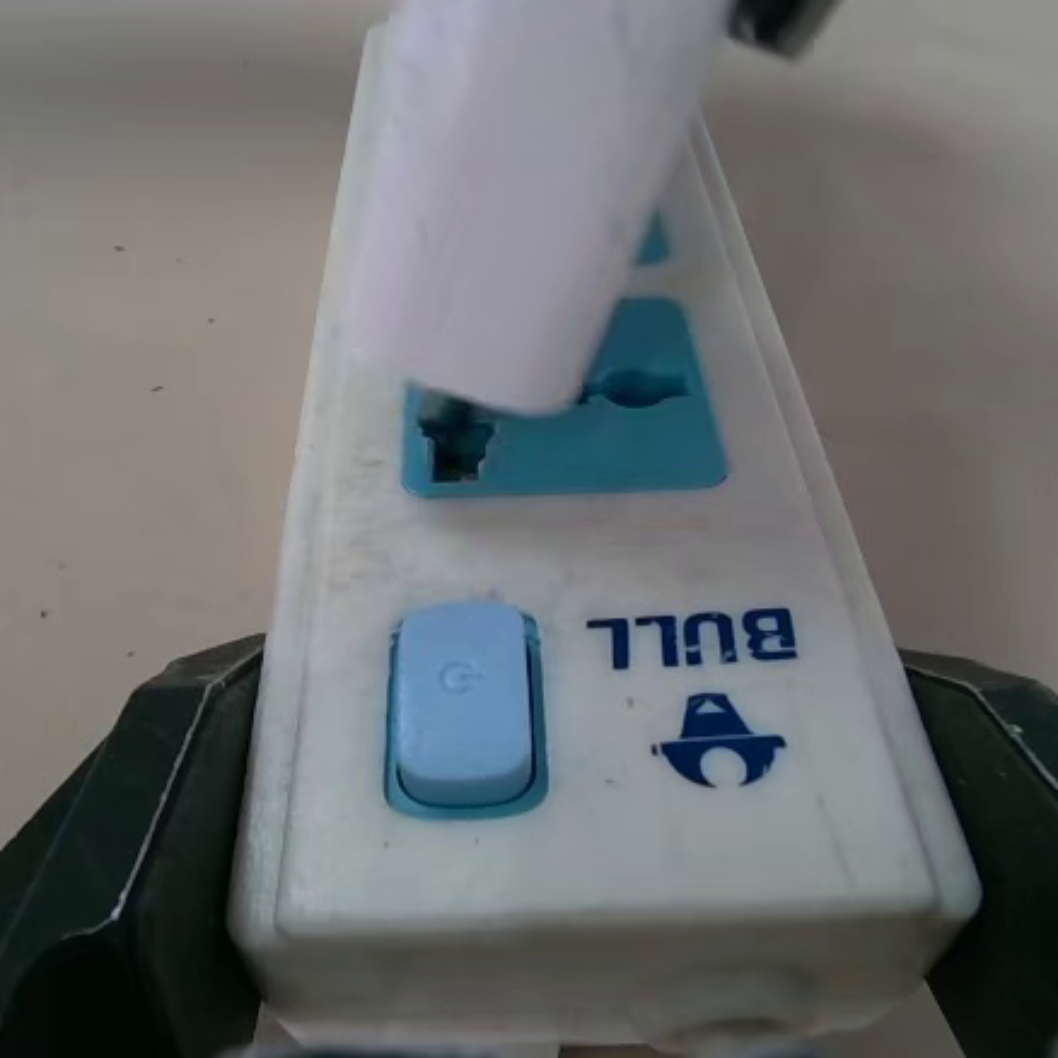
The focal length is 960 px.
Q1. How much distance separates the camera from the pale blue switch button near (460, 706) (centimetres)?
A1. 7.5cm

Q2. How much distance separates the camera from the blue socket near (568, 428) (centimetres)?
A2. 9.7cm

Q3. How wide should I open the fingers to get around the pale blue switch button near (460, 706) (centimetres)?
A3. 1.2cm

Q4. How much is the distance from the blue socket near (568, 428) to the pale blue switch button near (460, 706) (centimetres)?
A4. 3.5cm

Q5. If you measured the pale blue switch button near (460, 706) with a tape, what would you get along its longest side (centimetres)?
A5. 1.8cm

